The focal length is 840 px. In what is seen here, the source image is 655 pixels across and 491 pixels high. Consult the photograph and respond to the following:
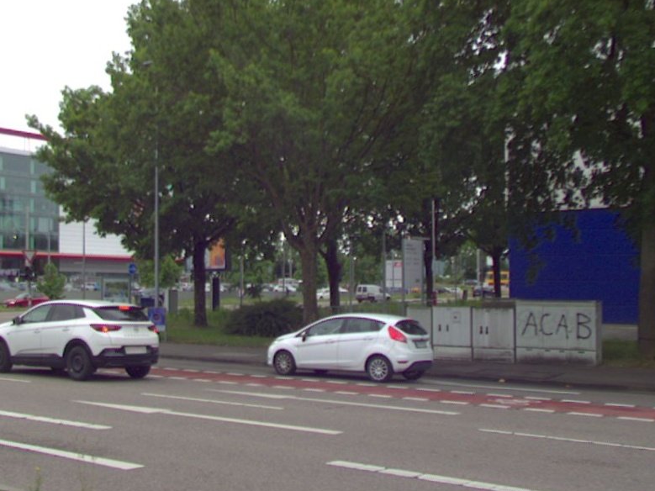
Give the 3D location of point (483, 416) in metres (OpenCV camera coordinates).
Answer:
(2.19, 2.40, 12.40)

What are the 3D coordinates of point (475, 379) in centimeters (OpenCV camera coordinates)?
(336, 303, 1999)

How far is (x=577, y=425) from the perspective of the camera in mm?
11546

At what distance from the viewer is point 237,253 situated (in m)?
43.5

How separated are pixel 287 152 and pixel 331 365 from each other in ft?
39.1

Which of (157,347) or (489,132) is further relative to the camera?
(489,132)

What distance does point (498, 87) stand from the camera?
2068cm

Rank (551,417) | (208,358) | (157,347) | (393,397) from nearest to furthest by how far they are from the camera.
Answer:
1. (551,417)
2. (393,397)
3. (157,347)
4. (208,358)

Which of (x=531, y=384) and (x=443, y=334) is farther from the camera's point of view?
(x=531, y=384)

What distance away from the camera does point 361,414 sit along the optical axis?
1218cm

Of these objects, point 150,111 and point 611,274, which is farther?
point 611,274

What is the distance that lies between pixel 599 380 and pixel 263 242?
26636 millimetres

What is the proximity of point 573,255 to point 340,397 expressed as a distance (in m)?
24.4

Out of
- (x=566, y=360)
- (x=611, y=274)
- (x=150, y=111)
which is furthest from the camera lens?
(x=611, y=274)

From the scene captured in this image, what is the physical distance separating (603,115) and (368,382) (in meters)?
9.73

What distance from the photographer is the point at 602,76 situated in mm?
19466

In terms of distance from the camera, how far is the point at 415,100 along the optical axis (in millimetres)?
27318

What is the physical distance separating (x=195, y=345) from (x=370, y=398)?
15579 mm

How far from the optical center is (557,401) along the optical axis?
15021 mm

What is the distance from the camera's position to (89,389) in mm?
14822

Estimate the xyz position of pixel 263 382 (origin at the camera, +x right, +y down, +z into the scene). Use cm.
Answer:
(-141, 286, 1802)

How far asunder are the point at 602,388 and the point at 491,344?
15.7 feet

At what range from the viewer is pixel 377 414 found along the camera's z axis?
39.7ft
